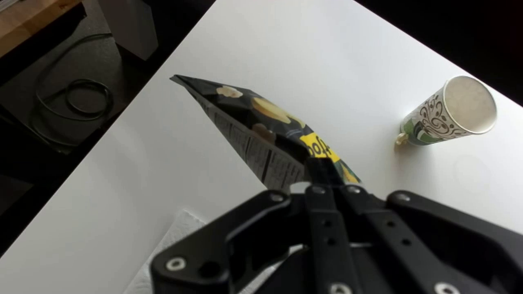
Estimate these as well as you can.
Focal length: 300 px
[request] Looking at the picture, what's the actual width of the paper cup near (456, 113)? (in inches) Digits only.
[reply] 3.0
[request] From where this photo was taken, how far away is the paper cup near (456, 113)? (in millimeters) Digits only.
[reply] 451
